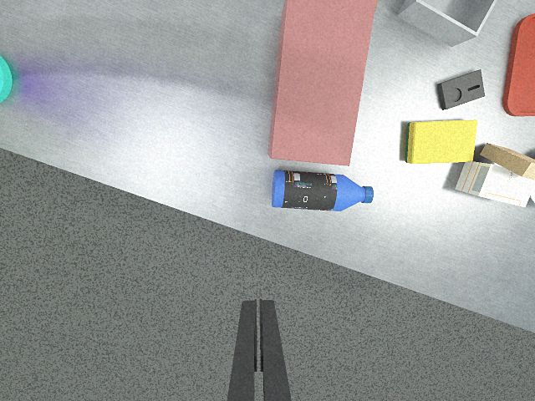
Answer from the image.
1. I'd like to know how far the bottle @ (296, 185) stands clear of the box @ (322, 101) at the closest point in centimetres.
About 2.1cm
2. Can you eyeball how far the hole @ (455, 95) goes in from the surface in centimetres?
About 0.5cm
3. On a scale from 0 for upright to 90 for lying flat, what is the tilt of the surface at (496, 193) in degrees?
About 90°
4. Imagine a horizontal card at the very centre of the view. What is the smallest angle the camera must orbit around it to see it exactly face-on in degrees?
About 13°
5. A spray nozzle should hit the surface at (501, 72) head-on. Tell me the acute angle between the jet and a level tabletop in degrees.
About 90°
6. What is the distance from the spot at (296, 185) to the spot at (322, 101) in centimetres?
About 13.3cm
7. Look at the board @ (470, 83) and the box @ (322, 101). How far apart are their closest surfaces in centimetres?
About 15.8cm
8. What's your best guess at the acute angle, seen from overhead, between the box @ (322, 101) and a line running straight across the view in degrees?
About 84°
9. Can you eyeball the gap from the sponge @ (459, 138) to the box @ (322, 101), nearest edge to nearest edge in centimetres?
About 12.0cm
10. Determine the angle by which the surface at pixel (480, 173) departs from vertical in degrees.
About 0°
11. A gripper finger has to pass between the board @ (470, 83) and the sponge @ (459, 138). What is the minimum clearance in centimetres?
About 1.8cm
